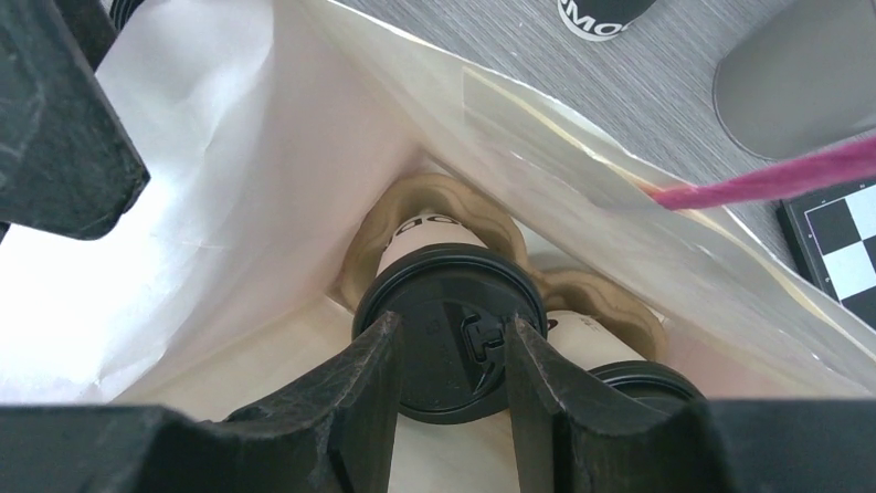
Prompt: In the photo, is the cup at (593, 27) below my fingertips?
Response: no

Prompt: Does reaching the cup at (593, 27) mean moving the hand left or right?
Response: right

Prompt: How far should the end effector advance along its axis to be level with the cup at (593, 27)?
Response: about 291 mm

